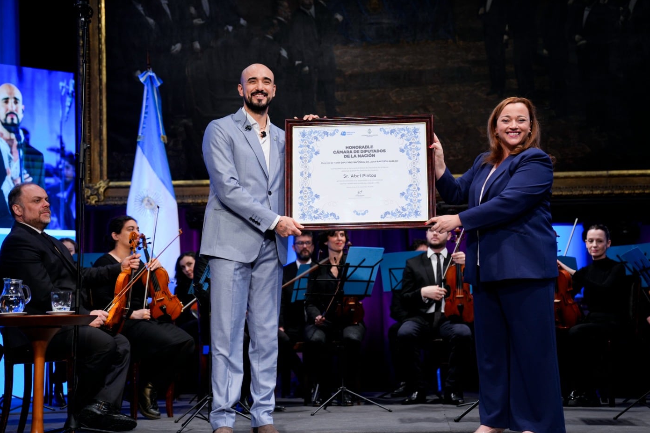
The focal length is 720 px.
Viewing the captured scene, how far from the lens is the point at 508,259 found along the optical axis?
3.50 m

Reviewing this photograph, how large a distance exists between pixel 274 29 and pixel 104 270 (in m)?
4.55

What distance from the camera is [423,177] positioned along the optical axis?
3.89m

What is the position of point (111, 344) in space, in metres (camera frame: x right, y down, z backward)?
(-1.39, 0.83, -4.73)

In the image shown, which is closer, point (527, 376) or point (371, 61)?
point (527, 376)

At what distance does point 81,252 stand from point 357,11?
240 inches

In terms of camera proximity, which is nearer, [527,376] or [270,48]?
[527,376]

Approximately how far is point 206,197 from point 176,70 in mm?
1666

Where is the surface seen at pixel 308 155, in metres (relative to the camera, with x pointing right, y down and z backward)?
(-0.09, -0.33, -3.92)

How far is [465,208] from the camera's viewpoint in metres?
8.62

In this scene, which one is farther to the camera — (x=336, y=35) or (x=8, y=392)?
(x=336, y=35)

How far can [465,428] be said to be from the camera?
172 inches

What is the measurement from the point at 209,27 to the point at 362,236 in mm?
3268

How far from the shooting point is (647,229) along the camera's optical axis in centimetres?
863

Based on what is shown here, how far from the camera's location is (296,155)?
12.9 feet

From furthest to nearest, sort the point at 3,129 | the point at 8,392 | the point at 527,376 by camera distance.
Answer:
the point at 3,129 > the point at 8,392 > the point at 527,376

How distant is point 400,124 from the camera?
3983 mm

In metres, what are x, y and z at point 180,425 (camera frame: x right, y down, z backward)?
(-1.02, 1.47, -5.10)

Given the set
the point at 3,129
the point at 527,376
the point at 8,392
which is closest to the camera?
the point at 527,376

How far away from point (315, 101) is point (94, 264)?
396cm

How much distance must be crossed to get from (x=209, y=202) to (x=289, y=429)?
1.71 meters

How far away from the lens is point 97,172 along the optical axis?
8.87m

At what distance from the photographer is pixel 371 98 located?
889 cm
